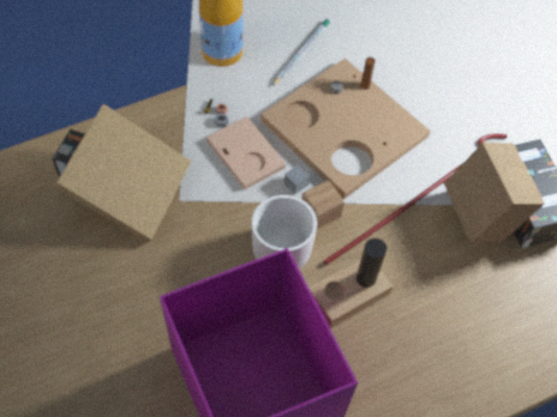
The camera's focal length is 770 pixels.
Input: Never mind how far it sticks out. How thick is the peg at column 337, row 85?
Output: 15 millimetres
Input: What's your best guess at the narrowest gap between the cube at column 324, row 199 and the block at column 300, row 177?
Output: 19 millimetres
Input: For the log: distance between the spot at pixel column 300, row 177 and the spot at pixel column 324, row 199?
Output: 49 millimetres
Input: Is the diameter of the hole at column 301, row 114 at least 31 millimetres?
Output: yep
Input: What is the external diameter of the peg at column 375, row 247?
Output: 23 millimetres
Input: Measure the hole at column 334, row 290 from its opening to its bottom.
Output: 10 millimetres
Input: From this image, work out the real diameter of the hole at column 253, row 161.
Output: 30 millimetres
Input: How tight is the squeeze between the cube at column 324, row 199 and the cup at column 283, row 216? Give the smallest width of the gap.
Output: 12 millimetres
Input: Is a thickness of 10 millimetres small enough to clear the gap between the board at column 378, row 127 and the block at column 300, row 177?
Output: yep
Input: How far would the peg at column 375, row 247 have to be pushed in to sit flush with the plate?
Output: 69 millimetres
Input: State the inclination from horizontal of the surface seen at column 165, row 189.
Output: 29 deg
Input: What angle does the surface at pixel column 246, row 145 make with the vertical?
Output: 89 deg
